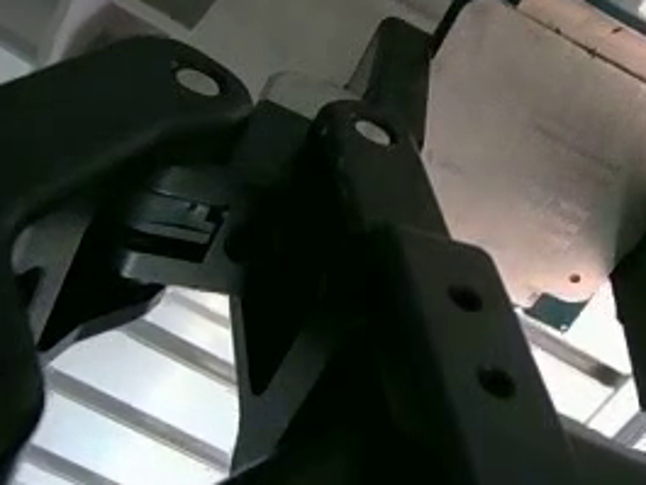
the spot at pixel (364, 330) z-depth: 3.6 inches
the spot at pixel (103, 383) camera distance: 15.3 inches
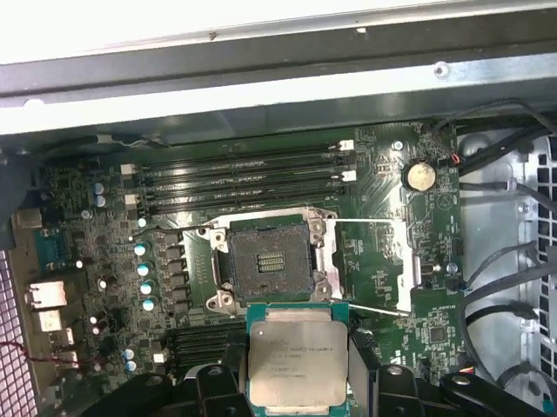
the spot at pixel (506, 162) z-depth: 10.6 inches
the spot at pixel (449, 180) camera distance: 9.9 inches
